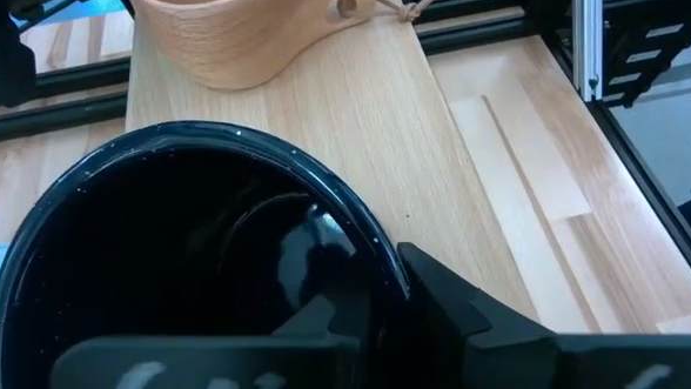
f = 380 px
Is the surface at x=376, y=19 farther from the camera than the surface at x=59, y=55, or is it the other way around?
the surface at x=59, y=55

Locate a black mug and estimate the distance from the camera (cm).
x=193, y=272, 14 cm

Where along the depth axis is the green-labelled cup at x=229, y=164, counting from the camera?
no green-labelled cup in this image

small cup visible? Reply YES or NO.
YES

